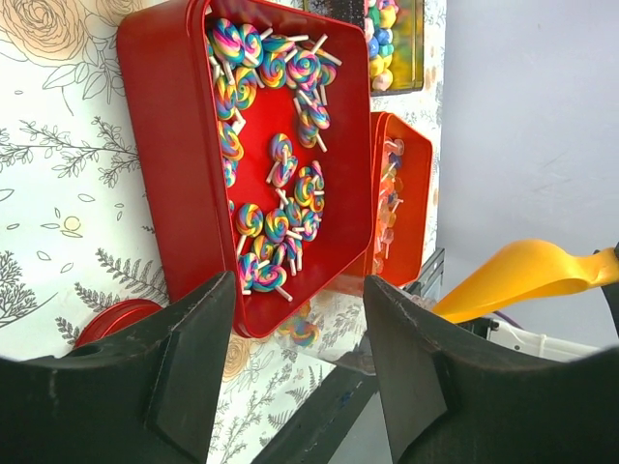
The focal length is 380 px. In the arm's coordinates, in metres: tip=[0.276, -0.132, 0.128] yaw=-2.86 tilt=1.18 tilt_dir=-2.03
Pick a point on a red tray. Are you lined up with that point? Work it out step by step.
Red tray: pixel (162, 52)
Going straight down, the gripper lands at: (124, 253)
Gap right in the image ≈ -0.001 m
Gap up in the image ≈ 0.098 m
Image right, in the arm's axes = (cos(yaw), sin(yaw)) = (cos(-2.86), sin(-2.86)) = (-0.961, -0.278)
Image up, in the arm's axes = (-sin(yaw), cos(yaw)) = (0.278, -0.961)
Move = gap right × image right + gap up × image up = -0.001 × (-0.961, -0.278) + 0.098 × (0.278, -0.961) = (0.028, -0.094) m
Goal = tip + move = (0.276, -0.132) + (0.028, -0.094) = (0.304, -0.226) m
Length of the move = √(0.028² + (-0.094)²) = 0.098 m
Lined up (within 0.02 m)? 0.098 ≥ 0.02, so no
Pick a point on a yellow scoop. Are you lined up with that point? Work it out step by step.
Yellow scoop: pixel (532, 268)
Going straight down, the gripper lands at: (124, 253)
Gap right in the image ≈ 0.172 m
Gap up in the image ≈ -0.017 m
Image right, in the arm's axes = (cos(yaw), sin(yaw)) = (cos(-2.86), sin(-2.86)) = (-0.961, -0.278)
Image up, in the arm's axes = (-sin(yaw), cos(yaw)) = (0.278, -0.961)
Move = gap right × image right + gap up × image up = 0.172 × (-0.961, -0.278) + (-0.017) × (0.278, -0.961) = (-0.170, -0.031) m
Goal = tip + move = (0.276, -0.132) + (-0.170, -0.031) = (0.106, -0.163) m
Length of the move = √((-0.170)² + (-0.031)²) = 0.173 m
Lined up (within 0.02 m)? 0.173 ≥ 0.02, so no
